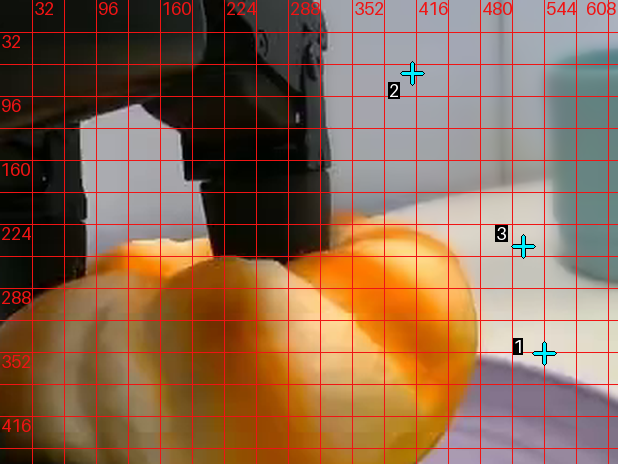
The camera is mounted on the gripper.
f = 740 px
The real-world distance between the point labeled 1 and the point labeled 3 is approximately 3.9 inches.
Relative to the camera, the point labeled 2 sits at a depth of 17.8 inches.
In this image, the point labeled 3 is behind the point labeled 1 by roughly 3.6 inches.
